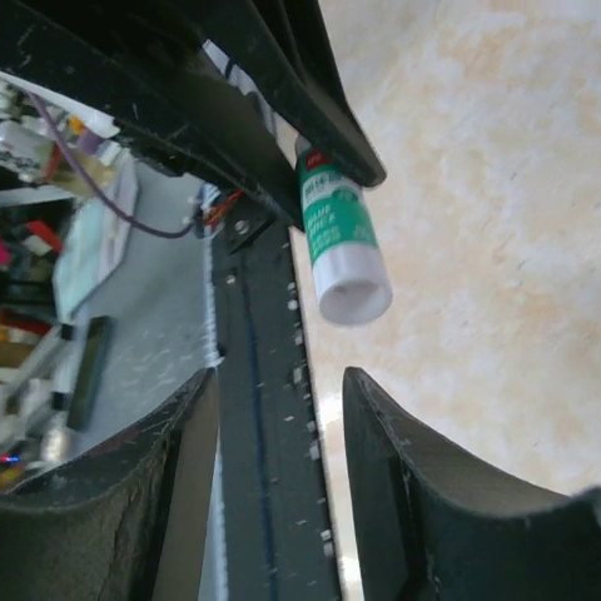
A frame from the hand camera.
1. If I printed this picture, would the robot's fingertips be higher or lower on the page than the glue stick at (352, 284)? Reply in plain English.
In the picture, the robot's fingertips appear lower than the glue stick at (352, 284).
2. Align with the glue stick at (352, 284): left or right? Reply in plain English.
Relative to the gripper, the glue stick at (352, 284) is on the right.
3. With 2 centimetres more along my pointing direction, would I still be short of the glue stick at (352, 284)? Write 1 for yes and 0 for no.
0
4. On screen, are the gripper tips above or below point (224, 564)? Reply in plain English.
In the frame, the gripper tips are above point (224, 564).
